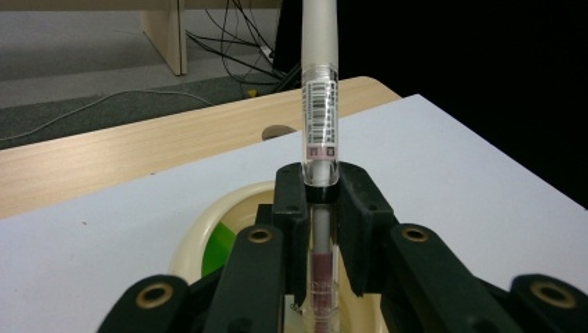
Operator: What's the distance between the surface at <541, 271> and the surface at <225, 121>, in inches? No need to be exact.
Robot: 14 inches
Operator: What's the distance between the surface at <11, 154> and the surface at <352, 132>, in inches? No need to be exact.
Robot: 13 inches
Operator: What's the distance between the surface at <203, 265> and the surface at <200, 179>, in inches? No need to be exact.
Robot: 6 inches
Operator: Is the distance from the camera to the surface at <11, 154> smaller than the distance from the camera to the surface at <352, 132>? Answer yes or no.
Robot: Yes
